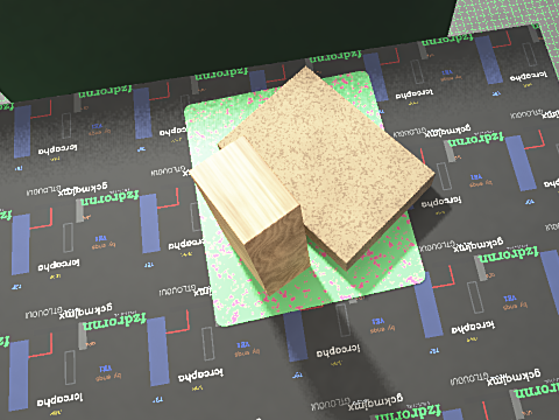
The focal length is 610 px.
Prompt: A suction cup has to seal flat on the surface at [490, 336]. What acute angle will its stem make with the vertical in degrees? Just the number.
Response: 0

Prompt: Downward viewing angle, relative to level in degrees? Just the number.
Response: 68

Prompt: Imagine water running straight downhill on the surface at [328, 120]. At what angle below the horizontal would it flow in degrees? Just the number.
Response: 0

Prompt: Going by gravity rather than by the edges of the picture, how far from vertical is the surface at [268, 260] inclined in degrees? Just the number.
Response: 0

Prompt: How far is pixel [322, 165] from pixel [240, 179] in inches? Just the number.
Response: 9

